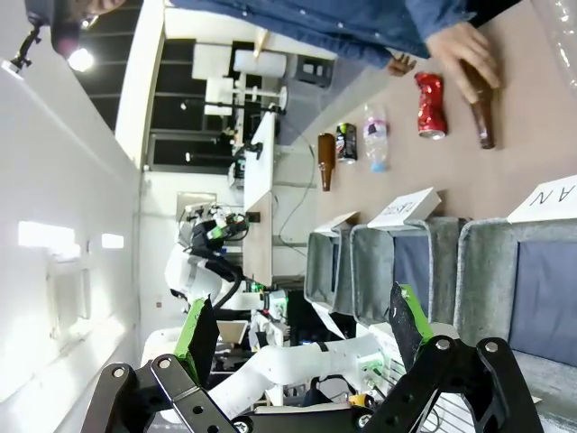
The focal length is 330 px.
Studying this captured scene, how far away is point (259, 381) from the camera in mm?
877

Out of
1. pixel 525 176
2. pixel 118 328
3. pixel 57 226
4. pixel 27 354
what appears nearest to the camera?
pixel 525 176

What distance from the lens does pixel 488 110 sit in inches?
16.94

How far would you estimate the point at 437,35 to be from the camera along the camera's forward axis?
415 millimetres

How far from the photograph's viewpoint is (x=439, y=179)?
22.97 inches

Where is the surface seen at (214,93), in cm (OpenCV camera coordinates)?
(-117.5, -203.3, 481.8)

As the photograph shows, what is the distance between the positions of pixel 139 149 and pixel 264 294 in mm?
4626

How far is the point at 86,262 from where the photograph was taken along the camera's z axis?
2.990m

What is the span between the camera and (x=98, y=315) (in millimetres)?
3210

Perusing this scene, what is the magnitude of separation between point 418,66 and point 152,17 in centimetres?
715.4

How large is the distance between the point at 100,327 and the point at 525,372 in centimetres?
391.4

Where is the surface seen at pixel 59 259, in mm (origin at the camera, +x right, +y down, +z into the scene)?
(-1982, 319, 2353)

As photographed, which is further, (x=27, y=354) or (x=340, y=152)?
(x=27, y=354)

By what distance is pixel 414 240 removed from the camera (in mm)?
651

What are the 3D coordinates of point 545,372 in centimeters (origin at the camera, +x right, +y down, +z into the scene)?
(34.0, 19.8, 30.4)

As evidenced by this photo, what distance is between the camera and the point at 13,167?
161.0 cm

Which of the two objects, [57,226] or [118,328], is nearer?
[57,226]

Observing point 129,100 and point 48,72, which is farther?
point 129,100

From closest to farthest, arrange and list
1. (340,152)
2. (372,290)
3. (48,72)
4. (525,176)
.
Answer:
1. (525,176)
2. (372,290)
3. (340,152)
4. (48,72)

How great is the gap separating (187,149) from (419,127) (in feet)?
19.185

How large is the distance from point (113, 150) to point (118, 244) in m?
1.326

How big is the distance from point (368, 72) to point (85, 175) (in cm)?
294.0

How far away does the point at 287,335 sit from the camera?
1970 mm
